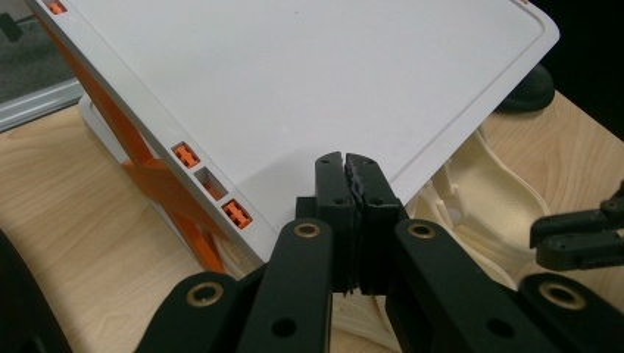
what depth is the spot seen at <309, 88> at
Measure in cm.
13.4 centimeters.

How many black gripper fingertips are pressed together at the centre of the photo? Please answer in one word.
Two

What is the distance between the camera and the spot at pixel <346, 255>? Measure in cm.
7.9 centimeters.

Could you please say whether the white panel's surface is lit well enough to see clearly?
Yes, the white panel is lit well enough to be seen clearly.

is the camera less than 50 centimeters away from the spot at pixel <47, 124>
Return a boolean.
True

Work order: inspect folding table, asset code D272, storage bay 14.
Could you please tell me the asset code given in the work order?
D272

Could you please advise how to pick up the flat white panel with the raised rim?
Grip it firmly by the rim

